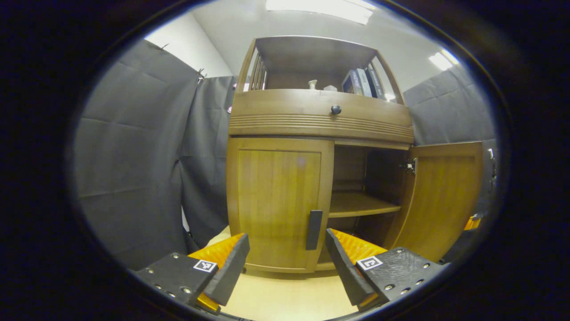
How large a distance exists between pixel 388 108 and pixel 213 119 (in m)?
1.067

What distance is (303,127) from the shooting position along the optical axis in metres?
0.361

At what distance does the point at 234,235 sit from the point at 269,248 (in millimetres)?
124

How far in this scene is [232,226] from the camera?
0.384 m

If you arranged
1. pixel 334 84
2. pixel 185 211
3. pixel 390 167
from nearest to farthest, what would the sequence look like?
pixel 390 167, pixel 334 84, pixel 185 211

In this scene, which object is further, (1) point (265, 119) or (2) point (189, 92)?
(2) point (189, 92)

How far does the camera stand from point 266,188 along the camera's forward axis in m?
0.373

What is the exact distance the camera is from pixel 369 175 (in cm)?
65.2

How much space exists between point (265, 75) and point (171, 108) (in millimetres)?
722

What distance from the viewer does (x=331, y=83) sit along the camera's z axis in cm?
71.7

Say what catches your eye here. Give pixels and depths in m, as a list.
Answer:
- flat slab handle [313, 230]: 0.335 m

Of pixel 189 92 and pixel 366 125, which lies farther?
pixel 189 92

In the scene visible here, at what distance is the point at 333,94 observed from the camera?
0.359m

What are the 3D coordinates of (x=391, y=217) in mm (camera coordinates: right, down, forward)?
(413, 238, 396)

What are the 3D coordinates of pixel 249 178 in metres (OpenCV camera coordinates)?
(-0.094, 0.045, 0.374)

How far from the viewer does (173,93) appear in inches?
27.89

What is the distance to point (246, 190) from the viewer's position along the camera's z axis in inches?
14.79

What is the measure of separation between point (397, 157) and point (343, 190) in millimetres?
361
